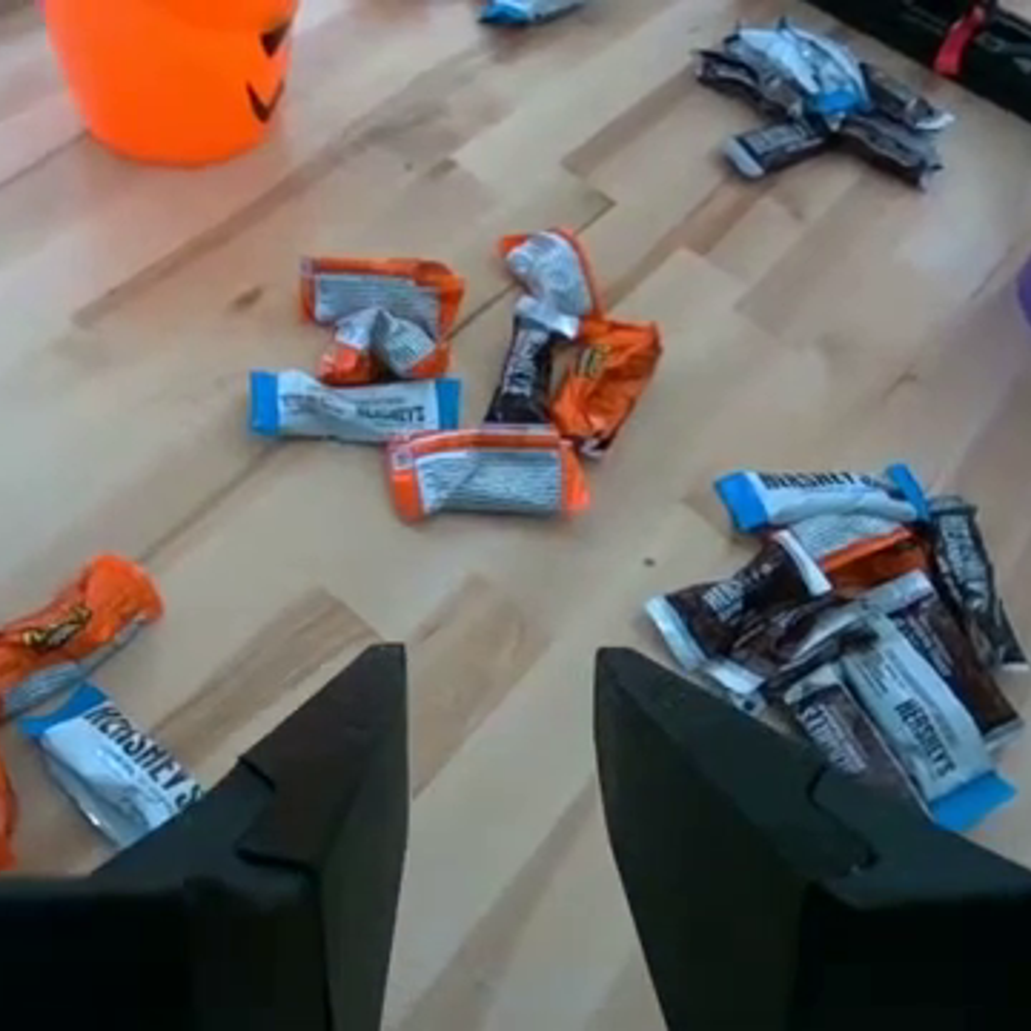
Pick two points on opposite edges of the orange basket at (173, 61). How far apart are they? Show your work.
True size ≈ 10.7 cm
Edges: (67, 81), (284, 81)
Size in pixels = 284 - 67 = 217 px
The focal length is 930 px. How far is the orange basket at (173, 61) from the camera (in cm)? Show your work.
Depth = focal length * true size / size in pixels = 930 * 10.7 / 217 = 45.9 cm
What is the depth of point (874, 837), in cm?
6.3
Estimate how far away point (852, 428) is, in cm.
44.8
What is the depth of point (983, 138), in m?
0.584
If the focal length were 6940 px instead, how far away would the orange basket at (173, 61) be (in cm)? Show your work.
Depth = focal length * true size / size in pixels = 6940 * 10.7 / 217 = 342.2 cm
